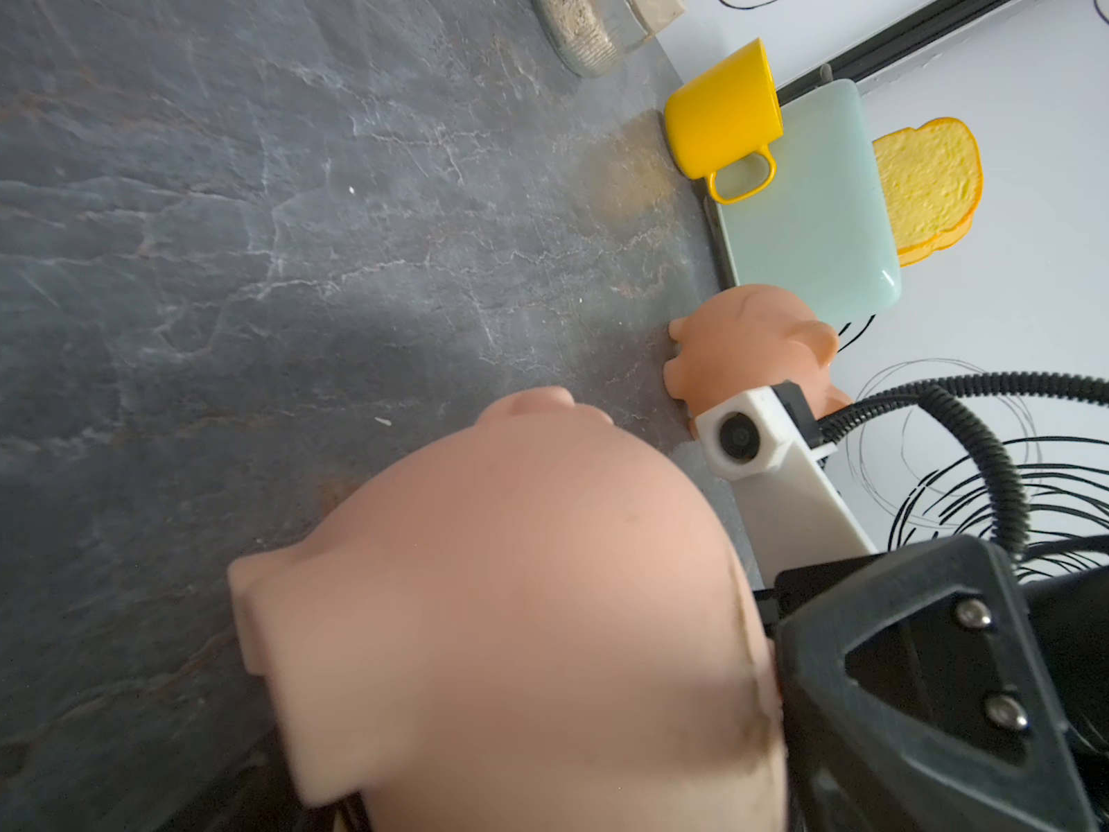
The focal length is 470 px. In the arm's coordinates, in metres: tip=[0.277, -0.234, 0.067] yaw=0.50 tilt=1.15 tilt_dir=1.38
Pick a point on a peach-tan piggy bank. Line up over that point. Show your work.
Peach-tan piggy bank: at (755, 339)
Going straight down, the gripper lands at: (563, 683)
Offset right in the picture ≈ 0.208 m
Offset up in the picture ≈ 0.159 m
Picture right, in the arm's axes = (cos(yaw), sin(yaw)) = (cos(0.50), sin(0.50)) = (0.878, 0.479)
Picture up, in the arm's axes = (-sin(yaw), cos(yaw)) = (-0.479, 0.878)
Move = offset right × picture right + offset up × picture up = 0.208 × (0.878, 0.479) + 0.159 × (-0.479, 0.878) = (0.106, 0.239) m
Goal = tip + move = (0.277, -0.234) + (0.106, 0.239) = (0.383, 0.005) m
Length of the move = √(0.106² + 0.239²) = 0.261 m
Lined up already (within 0.02 m)? 0.261 ≥ 0.02, so no
